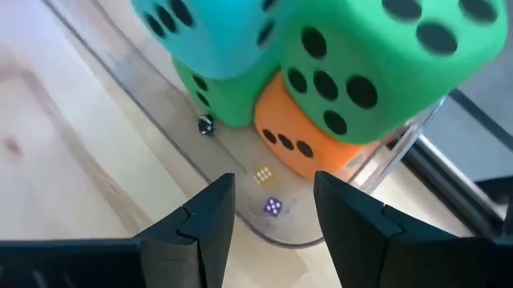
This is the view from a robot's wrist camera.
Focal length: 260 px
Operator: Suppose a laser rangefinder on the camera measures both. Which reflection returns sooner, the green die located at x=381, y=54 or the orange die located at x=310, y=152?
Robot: the green die
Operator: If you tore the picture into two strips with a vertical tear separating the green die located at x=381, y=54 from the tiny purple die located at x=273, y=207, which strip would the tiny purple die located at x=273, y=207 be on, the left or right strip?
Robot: left
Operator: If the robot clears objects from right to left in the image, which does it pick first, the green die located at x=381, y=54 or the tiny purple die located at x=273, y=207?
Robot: the green die
